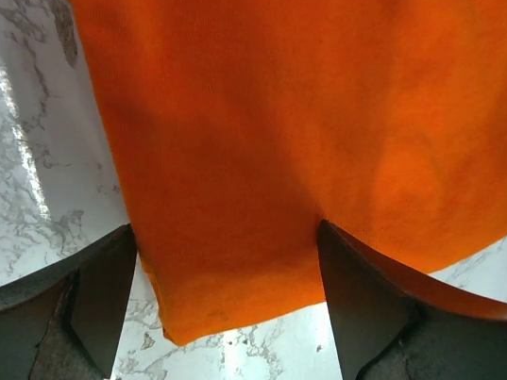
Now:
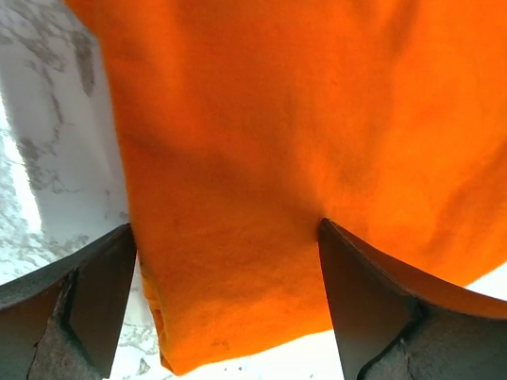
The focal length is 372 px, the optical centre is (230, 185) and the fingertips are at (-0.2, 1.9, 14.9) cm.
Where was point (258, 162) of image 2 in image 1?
[245, 128]
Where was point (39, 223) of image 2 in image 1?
[33, 198]
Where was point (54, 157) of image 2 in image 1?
[42, 131]
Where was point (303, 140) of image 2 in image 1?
[292, 103]
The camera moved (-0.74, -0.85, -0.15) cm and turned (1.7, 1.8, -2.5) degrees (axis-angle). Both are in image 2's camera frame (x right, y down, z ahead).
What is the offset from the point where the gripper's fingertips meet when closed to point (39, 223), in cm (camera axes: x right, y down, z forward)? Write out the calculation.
Same point in image 1: (33, 198)
Lens distortion: small
Corrected for the turn = (33, 198) rotated by (-1.7, -1.8, 2.5) degrees = (17, 200)
Disparity in y = 200 - 223 = -23 px
Pixels from centre = 200 - 185 = 15 px
Depth = (focal length * move down - pixels from centre * move ahead) / disparity = (372 * (-0.85) - 15 * (-0.15)) / (-23) = (-316.2 - (-2.25)) / (-23) = -313.95 / (-23) = 13.7 cm
Right of the camera = (x - centre x) * depth / focal length = (39 - 230) * 13.7 / 372 = -7.0 cm
Down from the camera = (y - centre y) * depth / focal length = (223 - 185) * 13.7 / 372 = 1.4 cm
Offset = (right, down, depth) - fingertips = (-7.0, 1.4, 13.7) - (-0.2, 1.9, 14.9) = (-6.8, -0.5, -1.2) cm
Would the fingertips close on that exact spot? no
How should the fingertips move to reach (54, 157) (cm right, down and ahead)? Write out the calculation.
Same point in image 1: (42, 131)
Lens distortion: small
Corrected for the turn = (42, 131) rotated by (-1.7, -1.8, 2.5) degrees = (30, 133)
Disparity in x = 30 - 54 = -24 px
Pixels from centre = 30 - 230 = -200 px
Depth = (focal length * move right - pixels from centre * move ahead) / disparity = (372 * (-0.74) - (-200) * (-0.15)) / (-24) = (-275.28 - 30) / (-24) = -305.28 / (-24) = 12.7 cm
Right of the camera = (x - centre x) * depth / focal length = (54 - 230) * 12.7 / 372 = -6.0 cm
Down from the camera = (y - centre y) * depth / focal length = (157 - 185) * 12.7 / 372 = -1.0 cm
Offset = (right, down, depth) - fingertips = (-6.0, -1.0, 12.7) - (-0.2, 1.9, 14.9) = (-5.8, -2.9, -2.2) cm
Would the fingertips close on that exact spot? no
